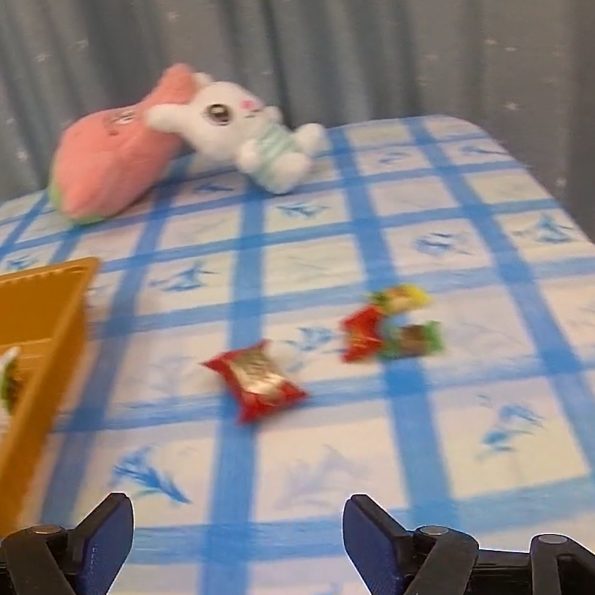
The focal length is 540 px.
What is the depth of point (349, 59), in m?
0.69
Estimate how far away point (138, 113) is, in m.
0.60
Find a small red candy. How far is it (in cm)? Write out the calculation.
Location: (253, 379)
Edges: (236, 349), (275, 410)
Apparent size = √((275 - 236)² + (410 - 349)²) = 72 px
Actual size ≈ 5.1 cm
Distance = focal length · actual size / apparent size = 540 · 5.1 / 72 = 38.2 cm
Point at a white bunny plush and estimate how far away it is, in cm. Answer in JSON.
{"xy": [225, 123], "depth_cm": 54.9}
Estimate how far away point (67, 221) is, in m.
0.71
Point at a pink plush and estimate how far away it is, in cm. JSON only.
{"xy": [108, 159], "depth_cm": 59.3}
